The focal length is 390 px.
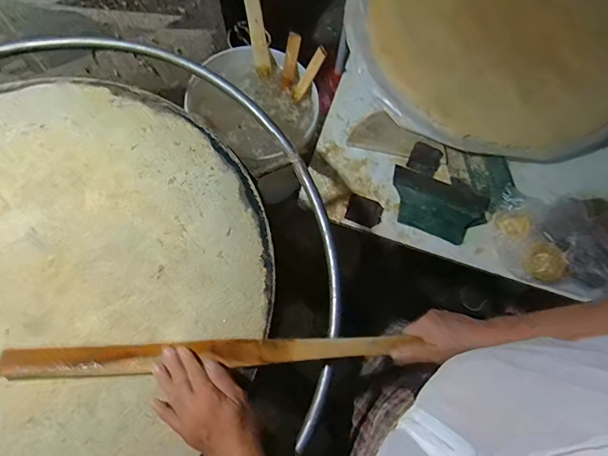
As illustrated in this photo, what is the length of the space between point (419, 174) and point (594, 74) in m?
0.521

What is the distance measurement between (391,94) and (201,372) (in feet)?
2.250

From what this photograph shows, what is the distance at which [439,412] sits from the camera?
0.315m

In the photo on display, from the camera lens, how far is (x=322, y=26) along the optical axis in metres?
1.727

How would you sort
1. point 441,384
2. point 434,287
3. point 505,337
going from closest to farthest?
point 441,384 < point 505,337 < point 434,287

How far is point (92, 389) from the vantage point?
0.485m

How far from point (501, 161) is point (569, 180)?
144mm

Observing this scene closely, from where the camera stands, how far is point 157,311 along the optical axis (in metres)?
0.522

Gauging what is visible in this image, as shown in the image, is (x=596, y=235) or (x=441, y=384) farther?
(x=596, y=235)

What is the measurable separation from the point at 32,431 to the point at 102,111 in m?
0.450

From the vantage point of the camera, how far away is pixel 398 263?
1.281 m

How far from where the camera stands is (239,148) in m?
0.868

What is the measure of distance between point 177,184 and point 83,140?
6.39 inches

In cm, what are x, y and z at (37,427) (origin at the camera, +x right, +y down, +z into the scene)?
(-32.2, 24.2, 47.1)

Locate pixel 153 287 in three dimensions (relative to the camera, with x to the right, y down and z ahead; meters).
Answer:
(-0.205, 0.081, 0.532)

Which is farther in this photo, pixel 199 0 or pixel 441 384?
pixel 199 0

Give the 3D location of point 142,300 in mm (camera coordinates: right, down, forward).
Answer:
(-217, 98, 525)

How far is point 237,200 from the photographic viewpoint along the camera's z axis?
1.907ft

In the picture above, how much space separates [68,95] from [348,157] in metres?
0.518

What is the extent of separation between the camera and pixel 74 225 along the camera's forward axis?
54.5cm

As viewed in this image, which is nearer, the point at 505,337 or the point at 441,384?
the point at 441,384

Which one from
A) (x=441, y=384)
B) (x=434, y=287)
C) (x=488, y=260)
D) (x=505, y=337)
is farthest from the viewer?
(x=434, y=287)

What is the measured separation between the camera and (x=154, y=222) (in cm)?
56.0
